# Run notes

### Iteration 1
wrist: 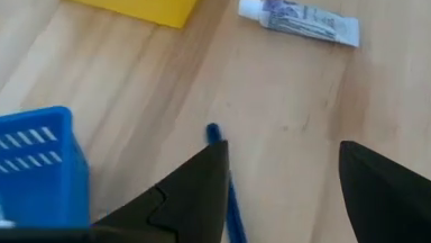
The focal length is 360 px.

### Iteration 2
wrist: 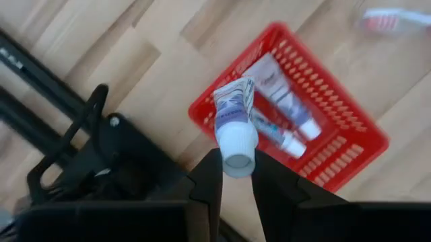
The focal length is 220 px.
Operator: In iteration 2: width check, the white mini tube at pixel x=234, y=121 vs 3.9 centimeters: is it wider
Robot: No
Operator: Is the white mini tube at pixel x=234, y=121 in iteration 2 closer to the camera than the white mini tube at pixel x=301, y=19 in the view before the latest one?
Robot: Yes
